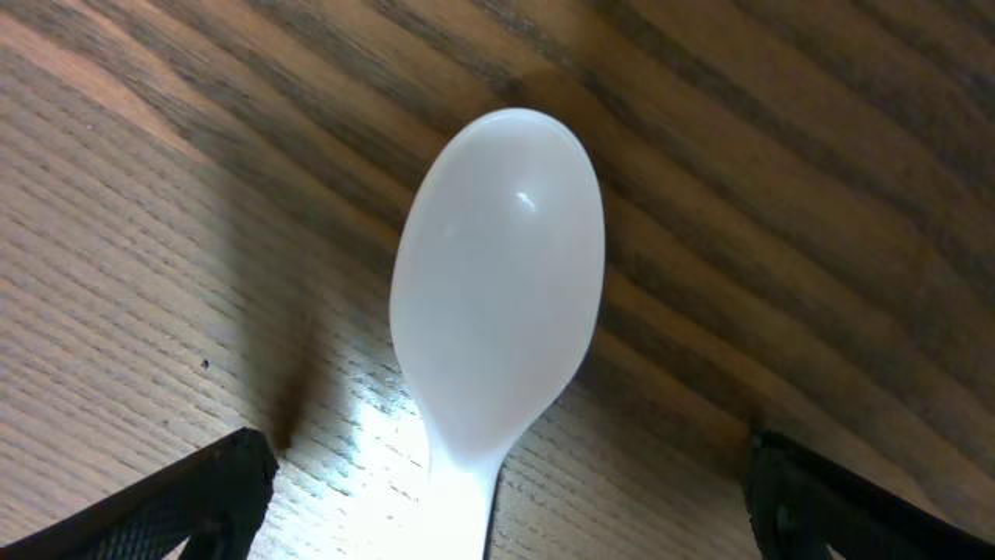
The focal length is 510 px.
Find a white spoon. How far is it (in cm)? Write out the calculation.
Pixel: (499, 269)
Edges: (390, 320), (585, 352)
Span in the image = √((585 - 390)² + (352 - 320)²) = 198 px
Real span ≈ 3.4 cm
Distance from the camera = focal length · real span / span in the image = 510 · 3.4 / 198 = 8.8 cm
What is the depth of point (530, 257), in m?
0.082
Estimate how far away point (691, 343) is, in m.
0.090
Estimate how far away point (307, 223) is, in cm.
8.6
